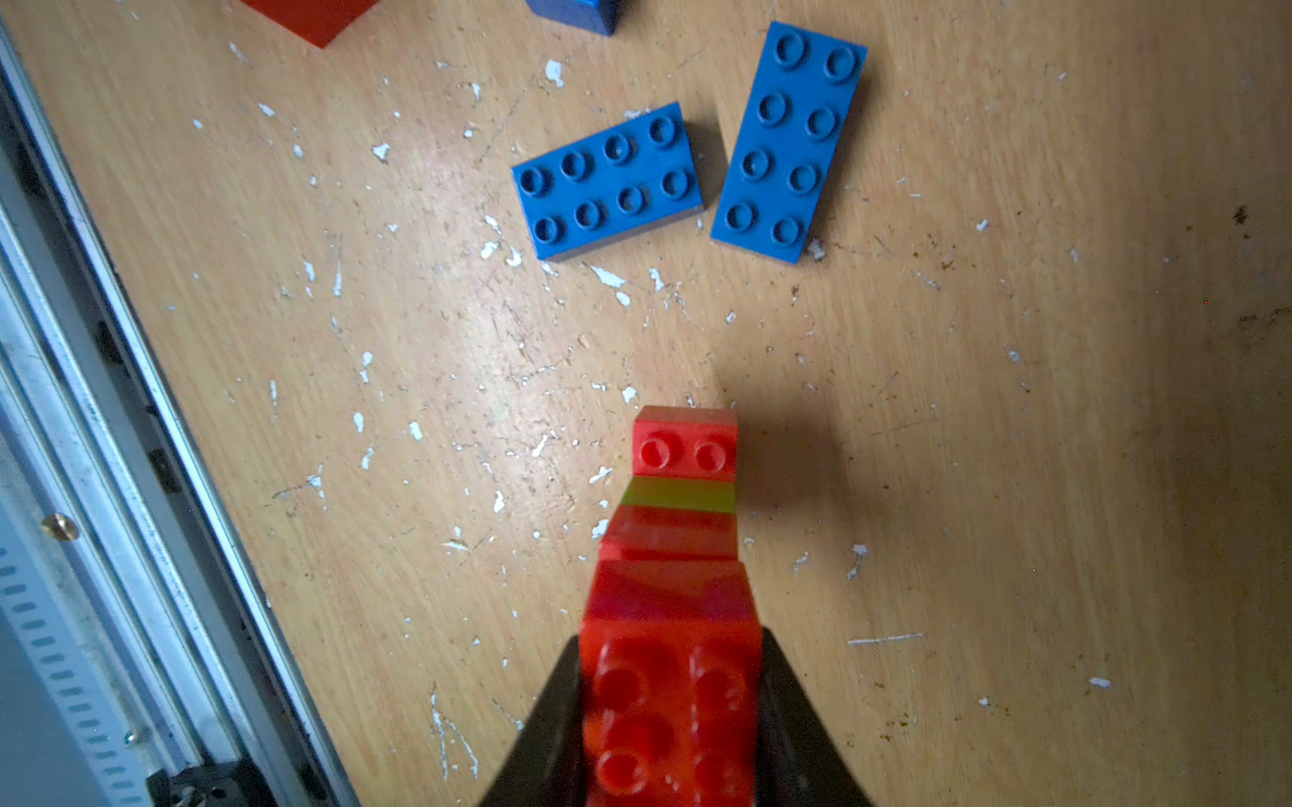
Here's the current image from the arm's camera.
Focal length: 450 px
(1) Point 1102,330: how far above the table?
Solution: 0.0cm
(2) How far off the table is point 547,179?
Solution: 2.0cm
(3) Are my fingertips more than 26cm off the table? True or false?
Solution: false
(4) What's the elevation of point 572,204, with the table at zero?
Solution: 2.0cm
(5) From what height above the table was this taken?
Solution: 18.4cm
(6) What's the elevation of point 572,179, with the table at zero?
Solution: 2.3cm
